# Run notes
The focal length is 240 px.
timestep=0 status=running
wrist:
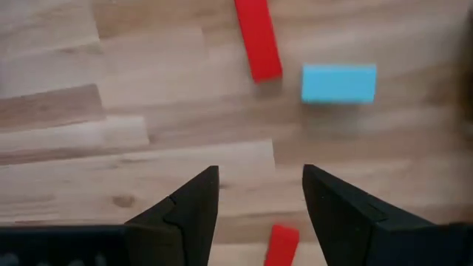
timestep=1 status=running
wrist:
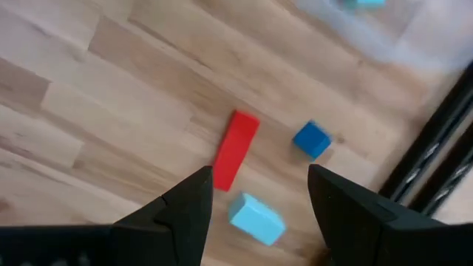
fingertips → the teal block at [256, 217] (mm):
175
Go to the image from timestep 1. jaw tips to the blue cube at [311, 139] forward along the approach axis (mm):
158
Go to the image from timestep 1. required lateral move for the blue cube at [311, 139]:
right
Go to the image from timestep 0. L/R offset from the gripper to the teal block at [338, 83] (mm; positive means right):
+74
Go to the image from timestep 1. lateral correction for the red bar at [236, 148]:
left
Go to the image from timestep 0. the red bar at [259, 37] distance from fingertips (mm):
158
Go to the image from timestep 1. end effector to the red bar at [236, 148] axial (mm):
144
